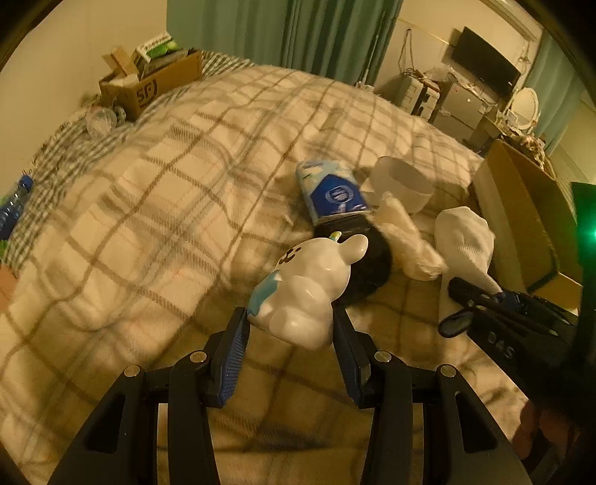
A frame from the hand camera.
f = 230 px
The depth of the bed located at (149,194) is 16 centimeters.
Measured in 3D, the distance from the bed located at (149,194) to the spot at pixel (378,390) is 19 centimeters.
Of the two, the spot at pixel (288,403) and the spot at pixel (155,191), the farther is the spot at pixel (155,191).
